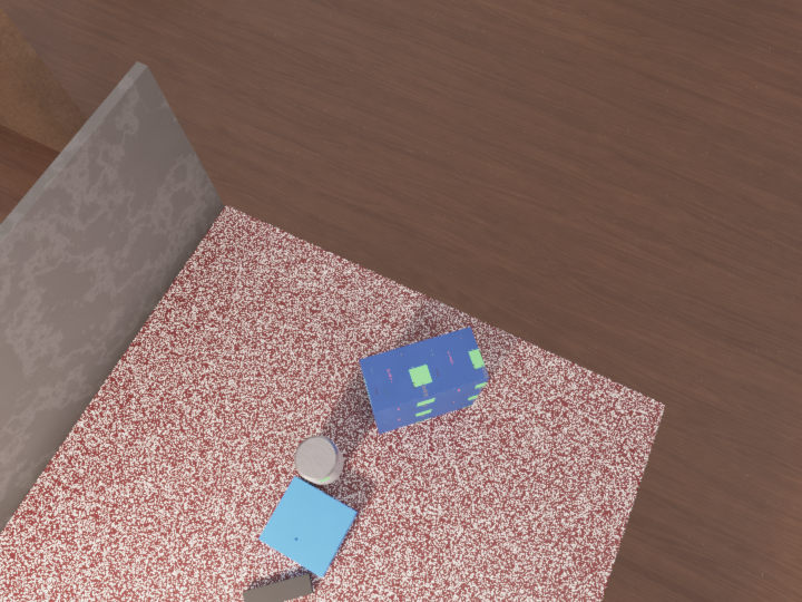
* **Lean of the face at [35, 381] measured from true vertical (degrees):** 0
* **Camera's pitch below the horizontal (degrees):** 69
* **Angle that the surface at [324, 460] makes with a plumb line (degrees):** 90
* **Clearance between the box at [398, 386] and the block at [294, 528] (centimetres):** 14
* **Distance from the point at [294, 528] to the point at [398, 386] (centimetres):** 33
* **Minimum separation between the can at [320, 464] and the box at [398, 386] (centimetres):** 8
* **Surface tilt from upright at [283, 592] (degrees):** 90
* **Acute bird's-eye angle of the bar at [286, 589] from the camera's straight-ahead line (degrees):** 75
